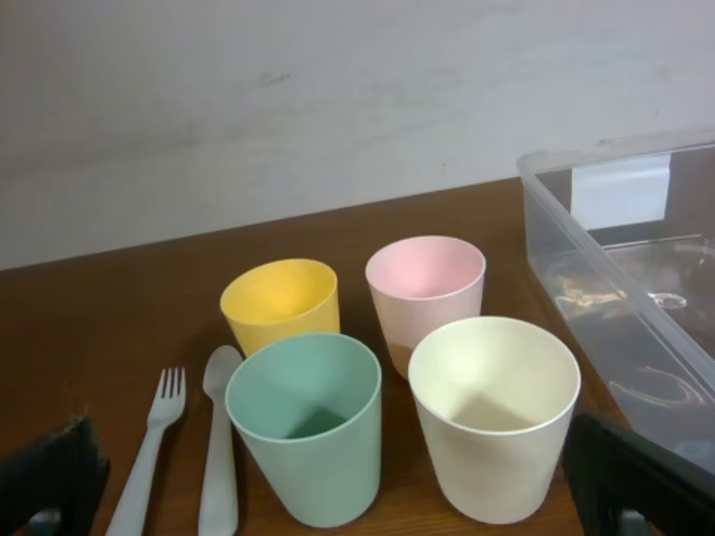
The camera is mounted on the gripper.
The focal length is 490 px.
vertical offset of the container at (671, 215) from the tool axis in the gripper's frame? Down: 6.9 cm.
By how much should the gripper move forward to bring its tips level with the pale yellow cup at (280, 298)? 23.6 cm.
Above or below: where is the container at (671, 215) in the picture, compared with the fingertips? Above.
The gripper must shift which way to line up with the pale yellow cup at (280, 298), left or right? Left.
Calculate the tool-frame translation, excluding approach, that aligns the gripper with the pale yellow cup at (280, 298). Left: 4.3 cm, down: 10.1 cm.
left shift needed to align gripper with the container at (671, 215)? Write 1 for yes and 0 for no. 0
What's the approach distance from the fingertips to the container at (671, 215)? 32.8 cm.
